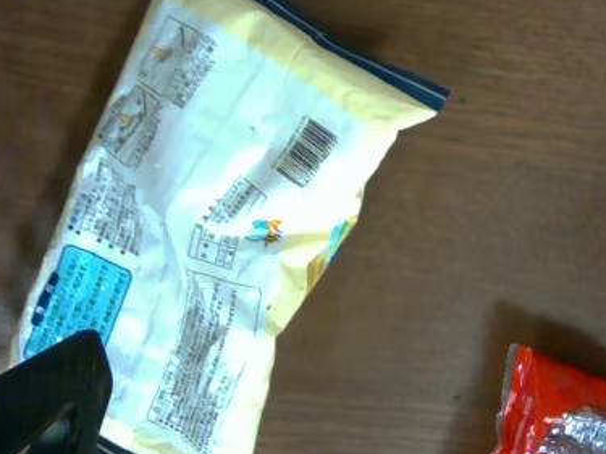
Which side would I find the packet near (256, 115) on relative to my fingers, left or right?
left
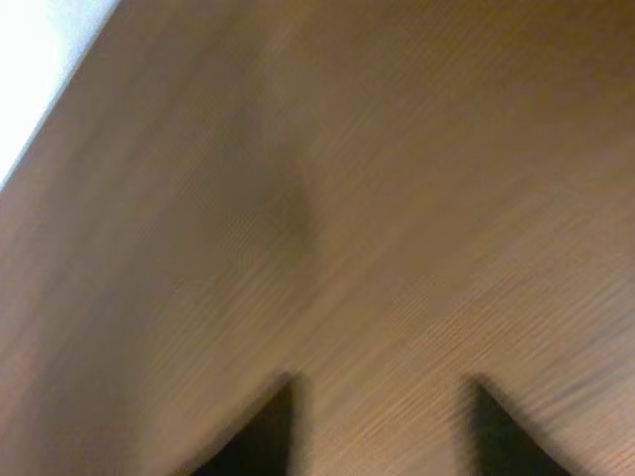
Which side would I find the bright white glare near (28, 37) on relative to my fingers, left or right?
left
